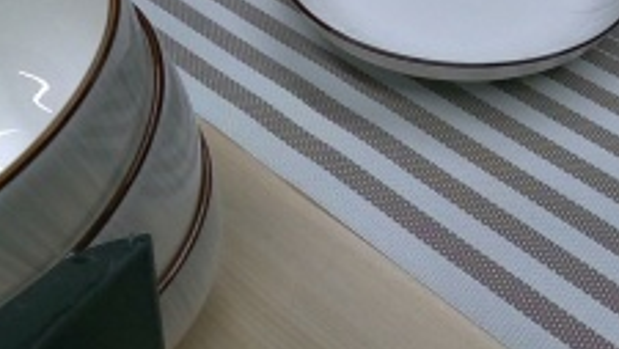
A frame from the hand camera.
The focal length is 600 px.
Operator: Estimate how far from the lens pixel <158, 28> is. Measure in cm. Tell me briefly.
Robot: That's 32.8 cm.
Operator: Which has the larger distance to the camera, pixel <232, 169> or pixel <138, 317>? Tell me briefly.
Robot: I think pixel <232, 169>.
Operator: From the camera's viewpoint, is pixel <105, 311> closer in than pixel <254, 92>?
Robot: Yes
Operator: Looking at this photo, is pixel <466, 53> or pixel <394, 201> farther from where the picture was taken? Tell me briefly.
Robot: The farther one is pixel <466, 53>.
